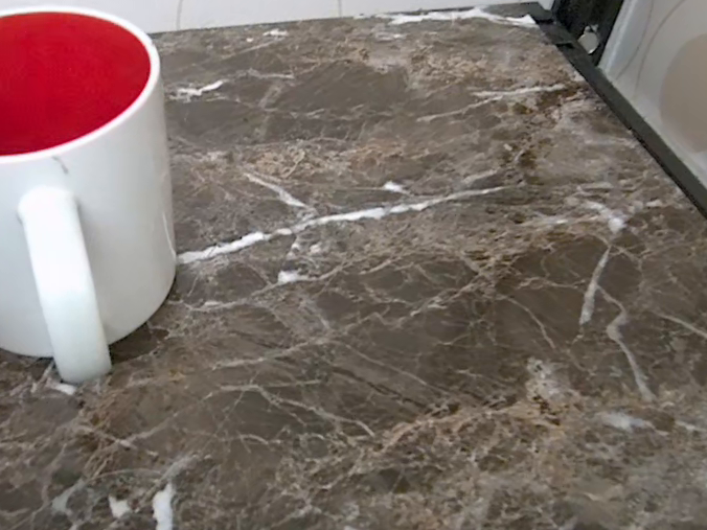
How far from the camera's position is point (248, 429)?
22.0 cm

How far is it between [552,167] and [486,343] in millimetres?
111

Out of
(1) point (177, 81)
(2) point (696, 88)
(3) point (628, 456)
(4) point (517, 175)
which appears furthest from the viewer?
(2) point (696, 88)

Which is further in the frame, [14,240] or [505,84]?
[505,84]

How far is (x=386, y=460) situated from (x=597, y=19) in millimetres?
368

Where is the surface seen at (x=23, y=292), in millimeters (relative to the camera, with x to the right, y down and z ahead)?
(-99, 7, 197)

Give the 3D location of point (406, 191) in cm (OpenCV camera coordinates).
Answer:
(1.9, -2.8, 31.7)

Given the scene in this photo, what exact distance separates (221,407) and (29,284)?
71mm

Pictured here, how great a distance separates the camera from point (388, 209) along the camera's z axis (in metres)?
0.307

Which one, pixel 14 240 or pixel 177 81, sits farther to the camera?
pixel 177 81

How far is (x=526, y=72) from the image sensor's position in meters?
0.397

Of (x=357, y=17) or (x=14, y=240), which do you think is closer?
(x=14, y=240)

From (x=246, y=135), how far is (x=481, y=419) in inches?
6.77

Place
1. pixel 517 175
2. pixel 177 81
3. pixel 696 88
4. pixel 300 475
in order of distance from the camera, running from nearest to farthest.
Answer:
pixel 300 475, pixel 517 175, pixel 177 81, pixel 696 88

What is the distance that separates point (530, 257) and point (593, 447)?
3.26 inches

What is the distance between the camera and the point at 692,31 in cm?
44.5

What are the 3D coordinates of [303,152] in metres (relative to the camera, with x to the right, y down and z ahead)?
(-0.026, -0.047, 0.330)

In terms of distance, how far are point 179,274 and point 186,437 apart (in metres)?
0.072

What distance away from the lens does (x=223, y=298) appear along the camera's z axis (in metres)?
0.260

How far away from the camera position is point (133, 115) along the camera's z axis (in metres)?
0.193

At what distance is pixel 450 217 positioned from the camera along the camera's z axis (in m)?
0.308

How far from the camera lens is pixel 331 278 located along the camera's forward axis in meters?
0.274

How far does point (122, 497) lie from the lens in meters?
0.196
